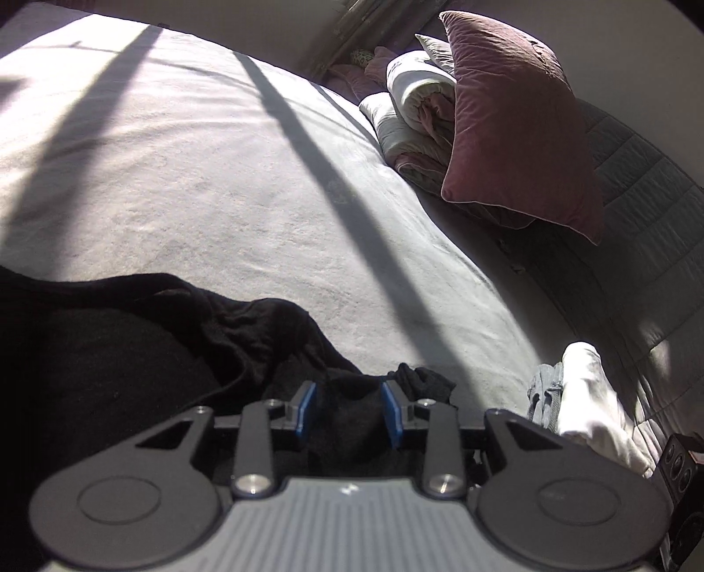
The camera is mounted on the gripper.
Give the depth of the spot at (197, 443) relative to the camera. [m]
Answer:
It's 0.073 m away.
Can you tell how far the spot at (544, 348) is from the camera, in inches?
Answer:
20.3 in, roughly.
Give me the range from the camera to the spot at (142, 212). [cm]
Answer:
Roughly 20.3 cm from the viewpoint.
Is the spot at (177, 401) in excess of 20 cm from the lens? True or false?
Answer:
false
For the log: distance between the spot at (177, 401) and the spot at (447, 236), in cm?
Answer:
Around 53.8 cm, point to point.
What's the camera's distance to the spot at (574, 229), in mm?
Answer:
590 mm or so.
